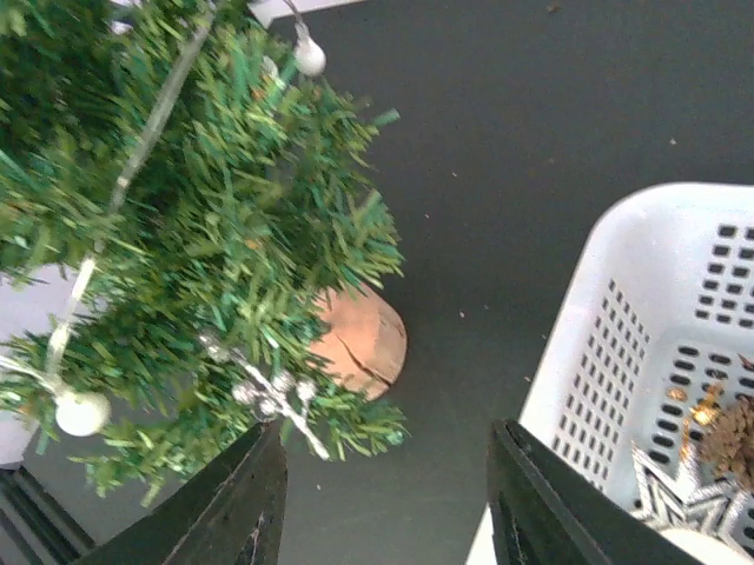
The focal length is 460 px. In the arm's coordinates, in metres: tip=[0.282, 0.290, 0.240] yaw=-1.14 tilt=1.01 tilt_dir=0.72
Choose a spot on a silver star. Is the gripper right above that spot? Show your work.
Silver star: pixel (678, 496)
Spot straight below the gripper: (547, 502)
Offset right in the picture ≈ 0.068 m
Offset up in the picture ≈ 0.000 m
Picture right, in the arm's axes = (cos(yaw), sin(yaw)) = (cos(-1.14), sin(-1.14)) = (0.418, -0.909)
Picture up, in the arm's axes = (-sin(yaw), cos(yaw)) = (0.909, 0.418)
Move = offset right × picture right + offset up × picture up = 0.068 × (0.418, -0.909) + 0.000 × (0.909, 0.418) = (0.028, -0.062) m
Target = tip + move = (0.282, 0.290) + (0.028, -0.062) = (0.310, 0.228) m
Length of the move = √(0.028² + (-0.062)²) = 0.068 m
Lined up (within 0.02 m)? 0.068 ≥ 0.02, so no
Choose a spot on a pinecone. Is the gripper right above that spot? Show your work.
Pinecone: pixel (731, 437)
Spot straight below the gripper: (547, 502)
Offset right in the picture ≈ 0.095 m
Offset up in the picture ≈ 0.024 m
Picture right, in the arm's axes = (cos(yaw), sin(yaw)) = (cos(-1.14), sin(-1.14)) = (0.418, -0.909)
Picture up, in the arm's axes = (-sin(yaw), cos(yaw)) = (0.909, 0.418)
Move = offset right × picture right + offset up × picture up = 0.095 × (0.418, -0.909) + 0.024 × (0.909, 0.418) = (0.062, -0.076) m
Target = tip + move = (0.282, 0.290) + (0.062, -0.076) = (0.344, 0.214) m
Length of the move = √(0.062² + (-0.076)²) = 0.098 m
Lined up (within 0.02 m)? 0.098 ≥ 0.02, so no
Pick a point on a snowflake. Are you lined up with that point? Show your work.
Snowflake: pixel (265, 394)
Spot straight below the gripper: (547, 502)
Offset right in the picture ≈ -0.080 m
Offset up in the picture ≈ 0.034 m
Picture right, in the arm's axes = (cos(yaw), sin(yaw)) = (cos(-1.14), sin(-1.14)) = (0.418, -0.909)
Picture up, in the arm's axes = (-sin(yaw), cos(yaw)) = (0.909, 0.418)
Move = offset right × picture right + offset up × picture up = -0.080 × (0.418, -0.909) + 0.034 × (0.909, 0.418) = (-0.003, 0.087) m
Target = tip + move = (0.282, 0.290) + (-0.003, 0.087) = (0.279, 0.377) m
Length of the move = √((-0.003)² + 0.087²) = 0.087 m
Lined up (within 0.02 m)? 0.087 ≥ 0.02, so no
